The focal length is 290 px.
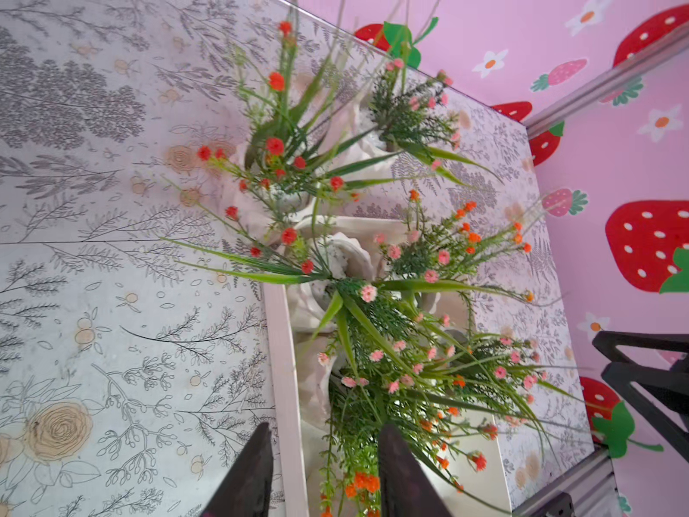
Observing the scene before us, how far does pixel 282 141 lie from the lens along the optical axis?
0.607 feet

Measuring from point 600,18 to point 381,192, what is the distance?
0.51 m

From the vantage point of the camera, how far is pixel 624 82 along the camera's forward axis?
0.64m

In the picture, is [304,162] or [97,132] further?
[97,132]

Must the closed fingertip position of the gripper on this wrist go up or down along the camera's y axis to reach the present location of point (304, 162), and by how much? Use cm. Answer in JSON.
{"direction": "up", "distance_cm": 12.4}

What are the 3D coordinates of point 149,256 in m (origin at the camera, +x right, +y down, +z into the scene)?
(-0.180, -0.002, 0.257)

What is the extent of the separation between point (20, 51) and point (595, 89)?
0.94 metres

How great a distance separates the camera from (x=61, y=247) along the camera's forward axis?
0.23 m

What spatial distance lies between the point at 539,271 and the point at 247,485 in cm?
70.3

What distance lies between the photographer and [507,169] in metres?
0.64

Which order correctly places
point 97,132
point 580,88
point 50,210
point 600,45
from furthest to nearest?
point 580,88 → point 600,45 → point 97,132 → point 50,210

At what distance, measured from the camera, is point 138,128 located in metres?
0.28

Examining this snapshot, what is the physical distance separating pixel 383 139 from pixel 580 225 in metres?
0.61

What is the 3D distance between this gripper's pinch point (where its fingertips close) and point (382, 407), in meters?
0.12

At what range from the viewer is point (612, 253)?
0.64 meters

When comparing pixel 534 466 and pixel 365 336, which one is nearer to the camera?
pixel 365 336

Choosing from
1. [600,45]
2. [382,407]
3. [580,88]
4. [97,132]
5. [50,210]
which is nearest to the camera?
[382,407]

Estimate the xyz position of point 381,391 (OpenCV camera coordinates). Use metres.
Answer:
(0.025, 0.089, 0.204)

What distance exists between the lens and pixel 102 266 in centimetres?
23.7

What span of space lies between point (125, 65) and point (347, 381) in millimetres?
351

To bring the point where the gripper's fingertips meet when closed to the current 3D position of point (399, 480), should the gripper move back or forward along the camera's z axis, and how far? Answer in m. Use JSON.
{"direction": "back", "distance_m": 0.026}

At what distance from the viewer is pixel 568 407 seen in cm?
58.1

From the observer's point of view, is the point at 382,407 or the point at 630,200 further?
the point at 630,200

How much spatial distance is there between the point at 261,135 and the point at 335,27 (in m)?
0.36

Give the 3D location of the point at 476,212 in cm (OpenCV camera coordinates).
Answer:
(23.9, -7.8, 54.5)

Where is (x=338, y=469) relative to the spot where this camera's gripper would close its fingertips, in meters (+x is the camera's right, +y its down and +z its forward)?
(0.000, 0.090, 0.112)

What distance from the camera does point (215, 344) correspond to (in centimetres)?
27.0
